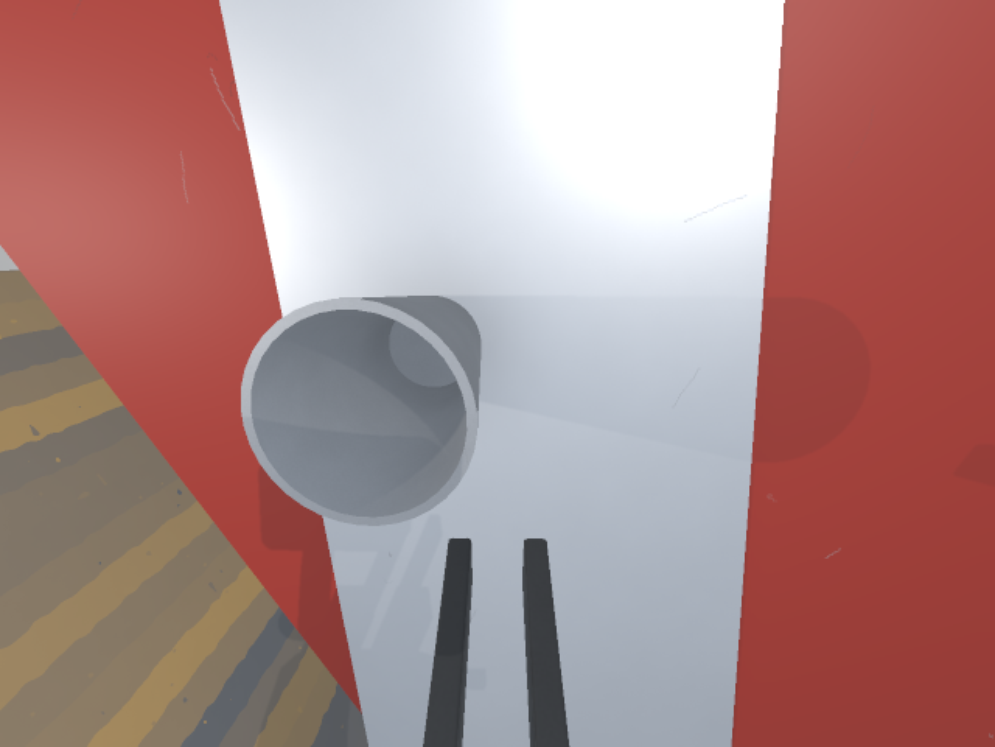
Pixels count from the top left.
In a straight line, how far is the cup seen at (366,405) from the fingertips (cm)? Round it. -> around 10 cm
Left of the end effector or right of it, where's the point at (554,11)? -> right
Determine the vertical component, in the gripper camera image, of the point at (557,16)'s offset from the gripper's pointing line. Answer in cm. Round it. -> up: 13 cm
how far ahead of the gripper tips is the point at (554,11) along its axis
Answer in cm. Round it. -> around 16 cm
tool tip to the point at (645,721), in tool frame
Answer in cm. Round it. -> right: 9 cm, down: 23 cm and forward: 7 cm
